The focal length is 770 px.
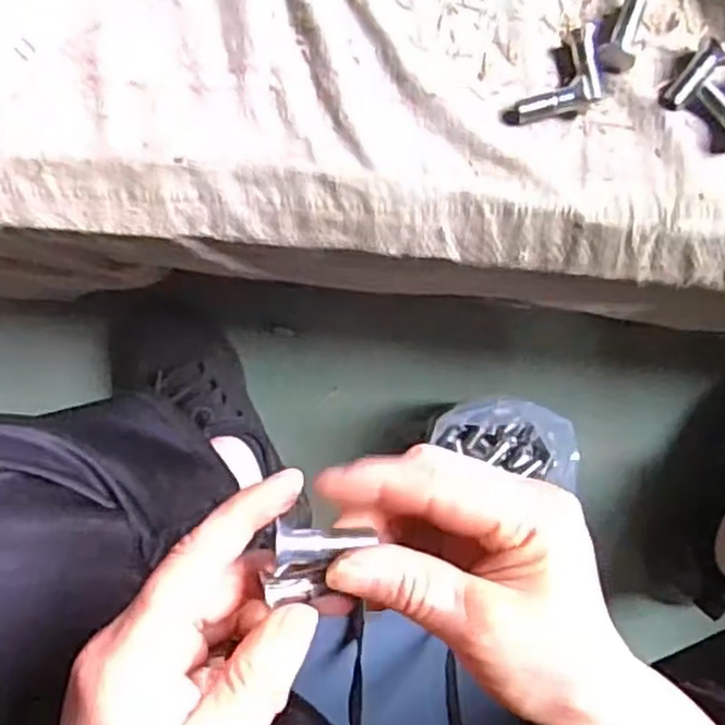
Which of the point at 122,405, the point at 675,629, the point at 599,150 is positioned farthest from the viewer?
the point at 675,629

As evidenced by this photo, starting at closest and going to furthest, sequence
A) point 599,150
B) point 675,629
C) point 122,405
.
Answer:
point 599,150
point 122,405
point 675,629

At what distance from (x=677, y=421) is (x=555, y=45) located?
0.380 metres

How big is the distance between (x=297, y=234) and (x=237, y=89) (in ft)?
0.259

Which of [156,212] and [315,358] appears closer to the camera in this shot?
[156,212]

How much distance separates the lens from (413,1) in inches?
16.22

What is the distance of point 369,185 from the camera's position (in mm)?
401

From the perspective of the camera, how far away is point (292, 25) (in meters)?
0.421

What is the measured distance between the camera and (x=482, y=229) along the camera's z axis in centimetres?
40.5

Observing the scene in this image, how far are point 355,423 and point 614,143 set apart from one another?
382mm

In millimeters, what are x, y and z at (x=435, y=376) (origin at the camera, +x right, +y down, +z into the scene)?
(69, 14, 713)

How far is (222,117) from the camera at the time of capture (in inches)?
16.51

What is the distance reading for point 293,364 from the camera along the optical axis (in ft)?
2.335

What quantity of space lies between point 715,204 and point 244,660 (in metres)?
0.313

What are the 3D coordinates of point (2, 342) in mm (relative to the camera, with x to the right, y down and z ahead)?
(-323, -16, 748)

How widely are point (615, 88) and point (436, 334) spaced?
34.0 centimetres

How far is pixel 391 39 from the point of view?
410 millimetres

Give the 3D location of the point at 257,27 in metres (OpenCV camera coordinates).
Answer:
(-0.052, -0.172, 0.419)

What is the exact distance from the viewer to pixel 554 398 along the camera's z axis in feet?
2.302

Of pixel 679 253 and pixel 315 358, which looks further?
pixel 315 358

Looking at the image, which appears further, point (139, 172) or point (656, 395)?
point (656, 395)

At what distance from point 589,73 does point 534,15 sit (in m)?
0.044

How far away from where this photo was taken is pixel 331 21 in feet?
1.360
